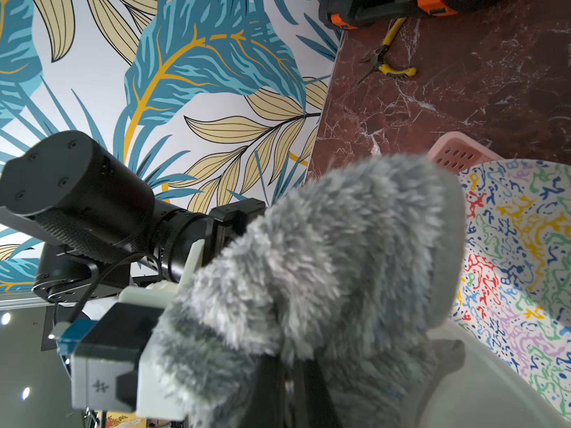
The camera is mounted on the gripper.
The surface at 143,327 and the surface at 26,296 are 32.3 inches apart.
The surface at 88,227 lies at a distance from the surface at 166,170 of about 20.6 inches.
Comparing the surface at 252,77 and the surface at 385,122, the smaller distance from the camera belongs to the surface at 385,122.
In this image, the depth of the surface at 26,296 is roughly 24.8 inches.
